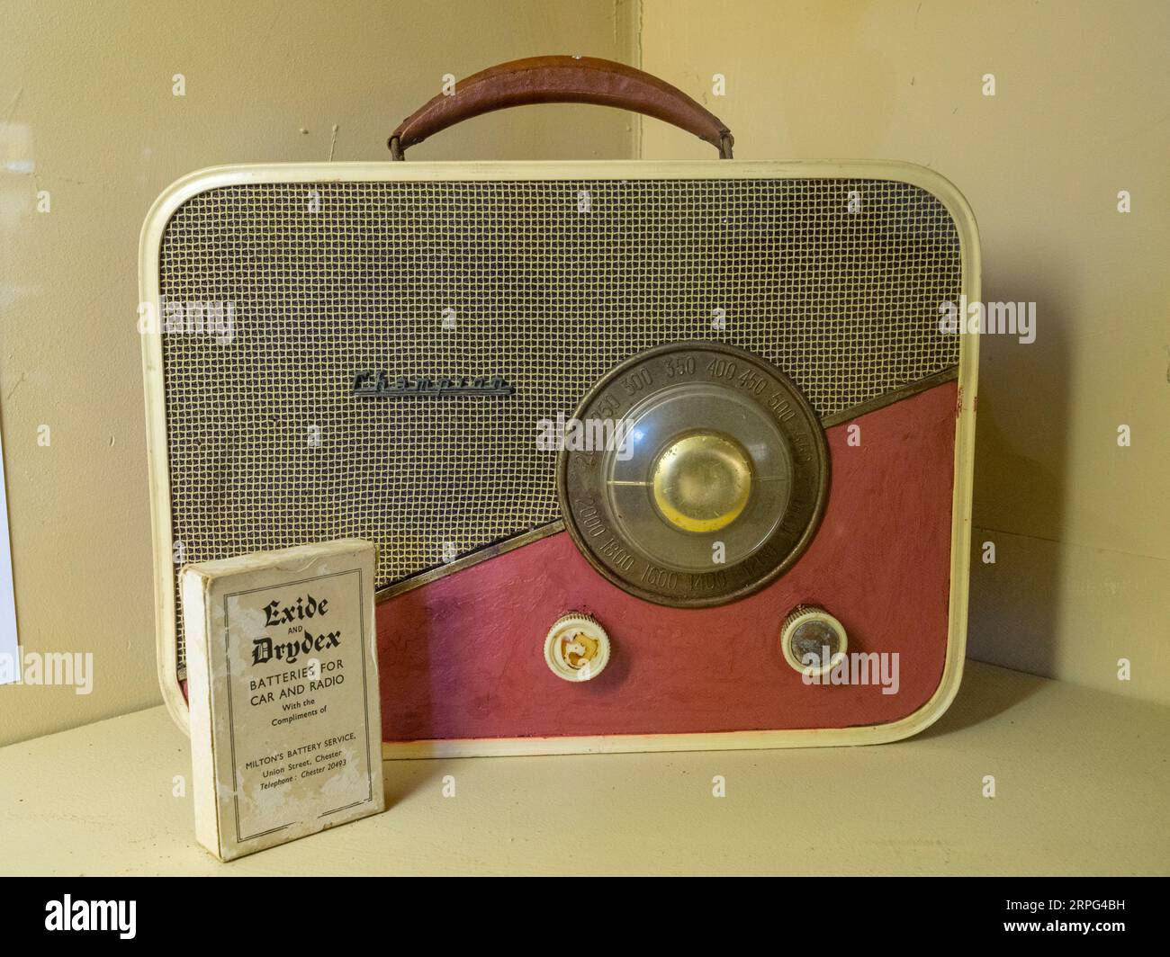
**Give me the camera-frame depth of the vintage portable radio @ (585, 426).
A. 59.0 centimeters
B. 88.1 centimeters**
A

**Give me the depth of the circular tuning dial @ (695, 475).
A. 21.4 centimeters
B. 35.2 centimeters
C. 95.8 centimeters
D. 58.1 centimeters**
D

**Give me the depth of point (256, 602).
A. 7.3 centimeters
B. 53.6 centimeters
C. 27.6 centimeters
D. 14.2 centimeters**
B

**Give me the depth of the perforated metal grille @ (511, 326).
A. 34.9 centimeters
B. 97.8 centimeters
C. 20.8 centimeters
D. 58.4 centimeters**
D

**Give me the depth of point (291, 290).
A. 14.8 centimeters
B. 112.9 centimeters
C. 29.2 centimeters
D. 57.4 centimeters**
D

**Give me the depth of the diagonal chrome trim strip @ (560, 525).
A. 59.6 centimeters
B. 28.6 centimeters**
A

